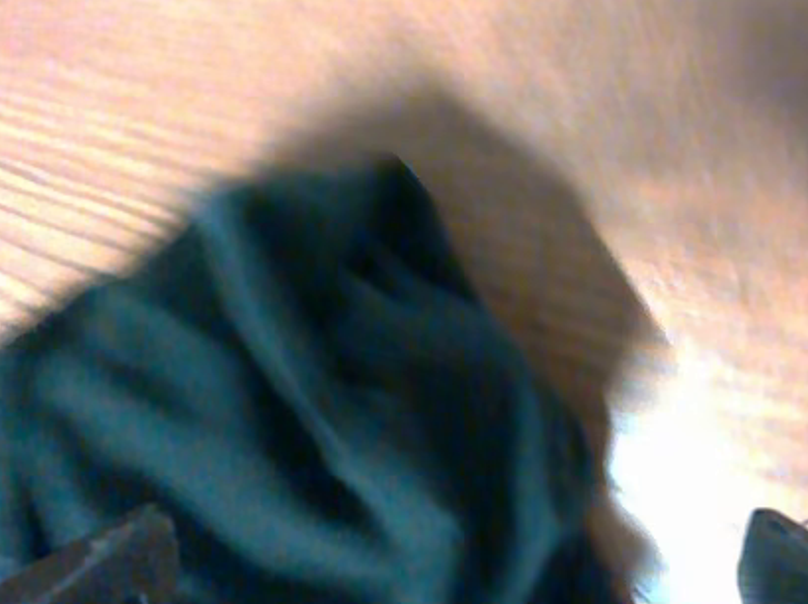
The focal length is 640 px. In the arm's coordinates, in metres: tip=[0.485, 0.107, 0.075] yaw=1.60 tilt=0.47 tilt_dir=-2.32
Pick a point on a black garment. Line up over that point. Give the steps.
Black garment: pixel (281, 387)
Where the gripper would land: (541, 453)
Gap right in the image ≈ -0.056 m
Gap up in the image ≈ 0.014 m
Image right, in the arm's axes = (cos(yaw), sin(yaw)) = (cos(1.60), sin(1.60)) = (-0.029, 1.000)
Image up, in the arm's axes = (-sin(yaw), cos(yaw)) = (-1.000, -0.029)
Move = gap right × image right + gap up × image up = -0.056 × (-0.029, 1.000) + 0.014 × (-1.000, -0.029) = (-0.012, -0.056) m
Goal = tip + move = (0.485, 0.107) + (-0.012, -0.056) = (0.473, 0.051) m
Distance to move = √((-0.012)² + (-0.056)²) = 0.057 m
Lined up before moving (within 0.02 m)? 0.057 ≥ 0.02, so no
